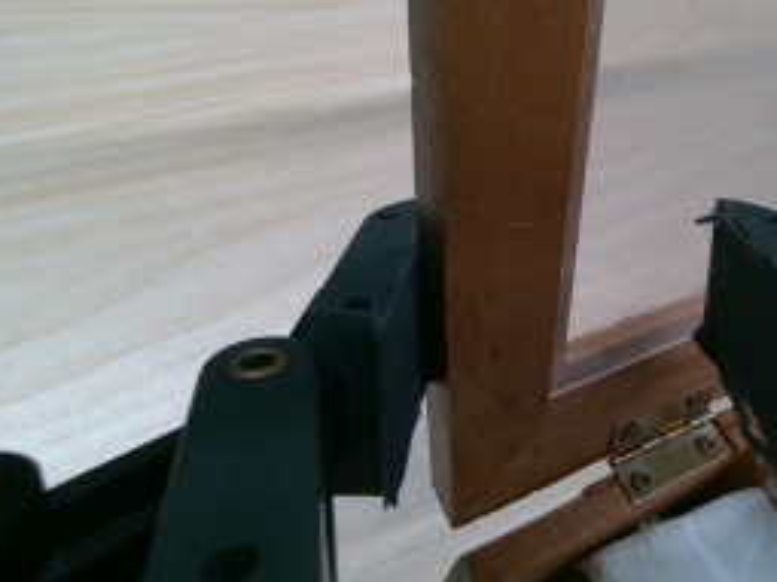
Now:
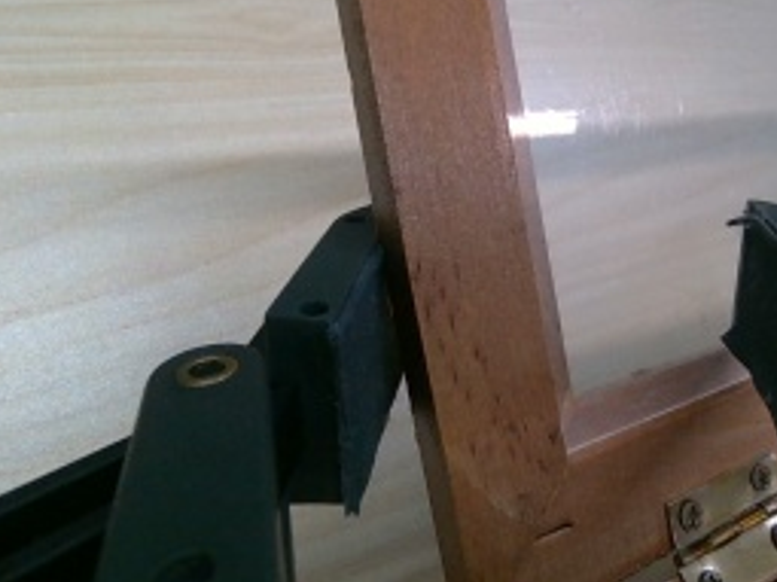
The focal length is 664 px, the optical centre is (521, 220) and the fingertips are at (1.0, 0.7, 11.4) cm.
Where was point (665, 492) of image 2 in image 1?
[618, 421]
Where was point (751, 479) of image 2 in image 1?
[687, 405]
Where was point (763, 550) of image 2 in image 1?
[687, 453]
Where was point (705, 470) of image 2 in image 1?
[654, 403]
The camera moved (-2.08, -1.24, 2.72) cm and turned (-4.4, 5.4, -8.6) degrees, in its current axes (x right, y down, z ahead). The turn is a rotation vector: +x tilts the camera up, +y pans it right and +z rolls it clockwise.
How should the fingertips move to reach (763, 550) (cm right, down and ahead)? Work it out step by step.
In image 1: (687, 453)
Lens distortion: small
Without the rotation = (687, 453) rotated by (4.4, -5.4, 8.6) degrees = (588, 411)
Shift in x = 588 - 763 = -175 px
Pixels from centre = 588 - 521 = 67 px
Depth = (focal length · move right - pixels from centre · move ahead) / shift = (664 · (-2.08) - 67 · 2.72) / (-175) = (-1381.12 - 182.24) / (-175) = -1563.36 / (-175) = 8.9 cm
Right of the camera = (x - centre x) · depth / focal length = (763 - 521) · 8.9 / 664 = 3.2 cm
Down from the camera = (y - centre y) · depth / focal length = (550 - 220) · 8.9 / 664 = 4.4 cm
Offset = (right, down, depth) - fingertips = (3.2, 4.4, 8.9) - (1.0, 0.7, 11.4) = (2.2, 3.7, -2.5) cm
Between the fingers? no
